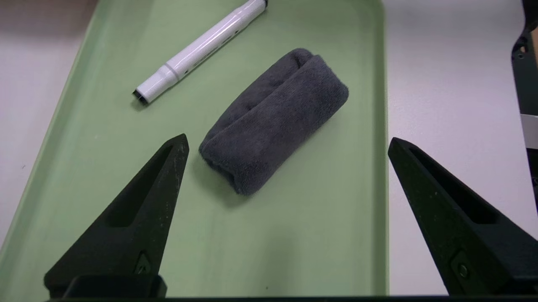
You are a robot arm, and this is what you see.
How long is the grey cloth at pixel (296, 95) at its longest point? 4.5 in
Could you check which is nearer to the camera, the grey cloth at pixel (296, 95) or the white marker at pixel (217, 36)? the grey cloth
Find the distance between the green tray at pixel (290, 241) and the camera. 8.1 in
